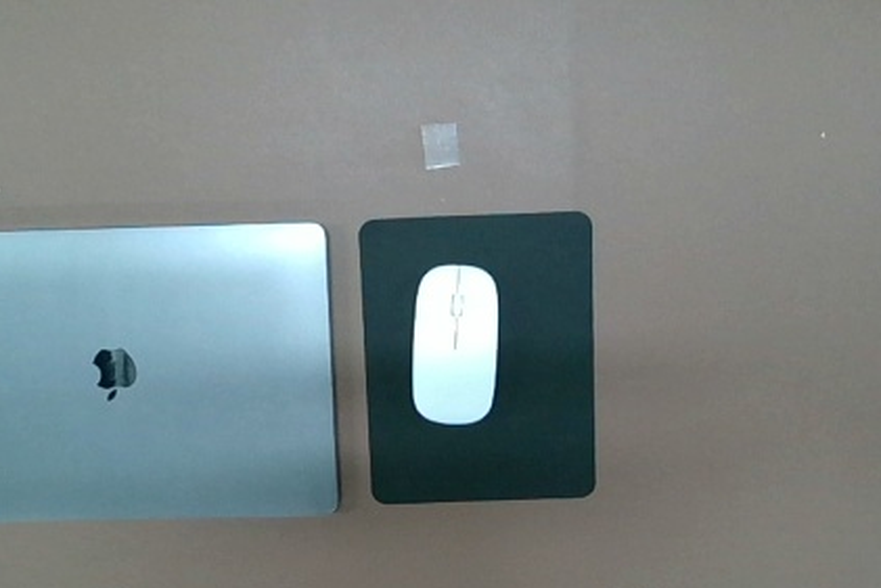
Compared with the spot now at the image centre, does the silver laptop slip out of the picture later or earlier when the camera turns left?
Later
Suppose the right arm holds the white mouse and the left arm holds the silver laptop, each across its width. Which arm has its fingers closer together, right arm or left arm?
Right arm
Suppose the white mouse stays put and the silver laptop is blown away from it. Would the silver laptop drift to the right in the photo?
No
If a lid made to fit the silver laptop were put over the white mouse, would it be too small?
No
